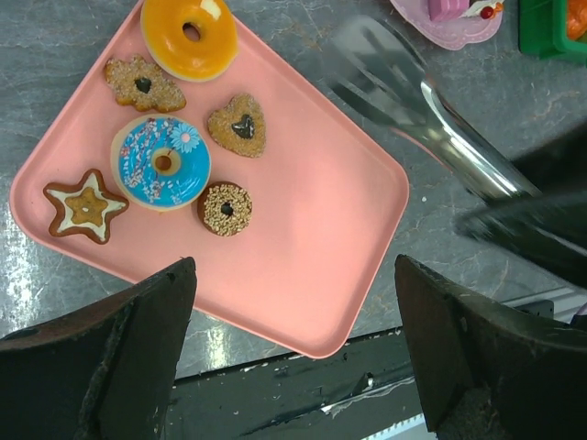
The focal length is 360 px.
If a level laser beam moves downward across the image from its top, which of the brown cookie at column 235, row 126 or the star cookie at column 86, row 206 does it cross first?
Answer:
The brown cookie.
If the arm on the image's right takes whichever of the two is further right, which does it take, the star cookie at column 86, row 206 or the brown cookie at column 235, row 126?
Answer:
The brown cookie.
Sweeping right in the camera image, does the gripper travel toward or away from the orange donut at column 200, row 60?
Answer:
Away from.
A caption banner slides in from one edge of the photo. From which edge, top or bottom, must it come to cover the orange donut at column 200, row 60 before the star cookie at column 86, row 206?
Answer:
Top.
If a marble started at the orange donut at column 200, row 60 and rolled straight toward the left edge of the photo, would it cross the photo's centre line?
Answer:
No.
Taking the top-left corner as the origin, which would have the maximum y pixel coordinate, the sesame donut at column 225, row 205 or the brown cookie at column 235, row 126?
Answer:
The sesame donut.
